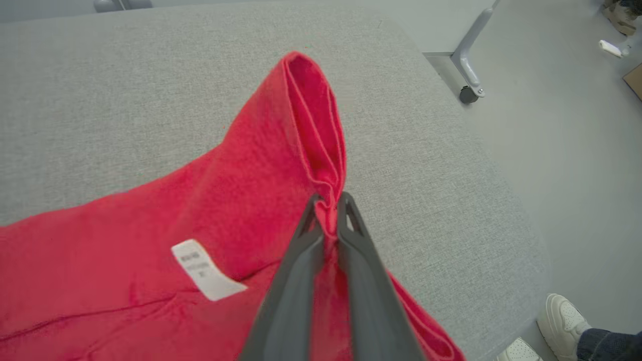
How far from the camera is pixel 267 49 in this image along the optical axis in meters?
0.285

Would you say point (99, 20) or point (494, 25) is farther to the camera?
point (494, 25)

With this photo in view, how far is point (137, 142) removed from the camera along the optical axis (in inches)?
8.00

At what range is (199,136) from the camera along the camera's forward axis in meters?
0.217

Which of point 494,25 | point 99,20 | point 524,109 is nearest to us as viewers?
point 99,20

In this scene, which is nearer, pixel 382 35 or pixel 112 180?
pixel 112 180

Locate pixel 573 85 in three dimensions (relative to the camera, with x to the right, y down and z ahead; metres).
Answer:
(1.193, -0.444, 1.109)

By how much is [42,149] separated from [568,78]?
1755 millimetres

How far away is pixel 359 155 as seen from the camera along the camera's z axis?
244 millimetres

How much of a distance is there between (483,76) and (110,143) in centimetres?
128.9

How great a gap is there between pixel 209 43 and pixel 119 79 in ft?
0.326

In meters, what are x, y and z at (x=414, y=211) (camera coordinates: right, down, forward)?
(0.089, 0.031, 0.234)

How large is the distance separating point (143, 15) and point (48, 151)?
0.197 meters

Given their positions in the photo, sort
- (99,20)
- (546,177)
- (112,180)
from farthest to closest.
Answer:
(546,177), (99,20), (112,180)

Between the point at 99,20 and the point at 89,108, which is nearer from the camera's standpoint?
the point at 89,108

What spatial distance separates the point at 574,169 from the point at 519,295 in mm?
1003

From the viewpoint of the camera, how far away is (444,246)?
22.7 centimetres

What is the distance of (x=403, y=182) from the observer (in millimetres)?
244

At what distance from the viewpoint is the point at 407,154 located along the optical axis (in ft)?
0.851

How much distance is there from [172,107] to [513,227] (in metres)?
0.360

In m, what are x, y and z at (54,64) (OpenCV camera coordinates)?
(-0.256, -0.111, 0.224)

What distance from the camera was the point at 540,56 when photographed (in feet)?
3.854

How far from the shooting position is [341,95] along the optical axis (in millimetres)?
274
